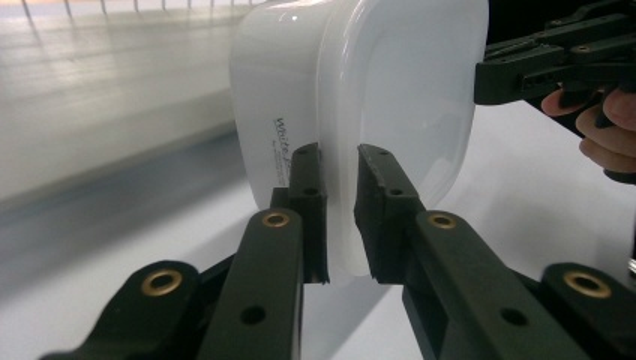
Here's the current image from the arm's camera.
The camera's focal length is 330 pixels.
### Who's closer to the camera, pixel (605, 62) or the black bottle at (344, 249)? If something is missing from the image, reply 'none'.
none

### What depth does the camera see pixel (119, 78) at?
22.6 cm

